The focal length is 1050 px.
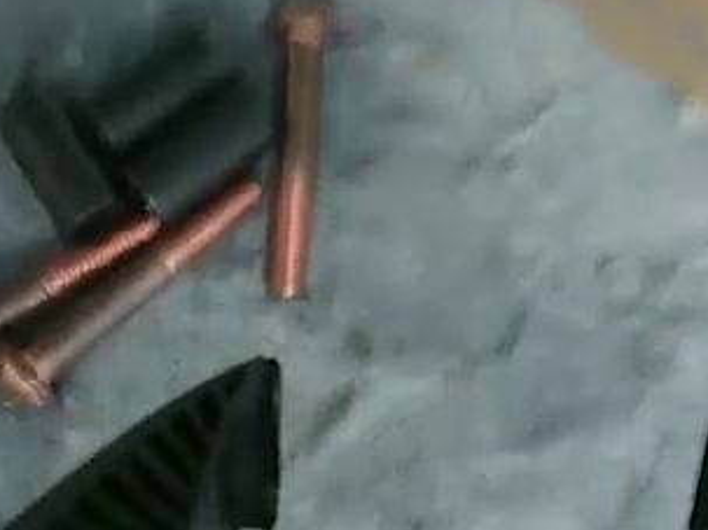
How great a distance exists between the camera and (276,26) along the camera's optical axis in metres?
0.260

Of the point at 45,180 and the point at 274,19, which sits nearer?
the point at 45,180

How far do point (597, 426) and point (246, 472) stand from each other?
14.7 centimetres

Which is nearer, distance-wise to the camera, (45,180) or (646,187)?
(45,180)

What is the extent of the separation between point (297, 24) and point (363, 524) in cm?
11.8

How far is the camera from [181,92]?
245mm

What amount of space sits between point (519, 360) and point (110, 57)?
12.4 cm

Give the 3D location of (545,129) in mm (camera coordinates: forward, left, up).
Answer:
(262, -48, 34)

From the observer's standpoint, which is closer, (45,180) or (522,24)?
(45,180)

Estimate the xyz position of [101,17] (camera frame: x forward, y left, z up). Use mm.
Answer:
(261, 63, 62)

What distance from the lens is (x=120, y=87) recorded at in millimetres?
245

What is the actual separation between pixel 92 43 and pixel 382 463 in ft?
0.406

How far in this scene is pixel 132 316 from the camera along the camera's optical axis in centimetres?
24.6

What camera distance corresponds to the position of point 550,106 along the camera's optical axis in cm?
26.4

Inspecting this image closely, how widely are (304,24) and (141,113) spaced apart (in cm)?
4.5

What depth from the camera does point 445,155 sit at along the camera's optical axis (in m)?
0.259

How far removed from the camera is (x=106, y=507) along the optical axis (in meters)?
0.100

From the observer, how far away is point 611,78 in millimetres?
266

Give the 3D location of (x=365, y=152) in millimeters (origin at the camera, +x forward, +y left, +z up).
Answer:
(258, -3, 28)

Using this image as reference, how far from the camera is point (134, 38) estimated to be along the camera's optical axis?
0.260 metres

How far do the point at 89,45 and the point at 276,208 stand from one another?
0.064 m
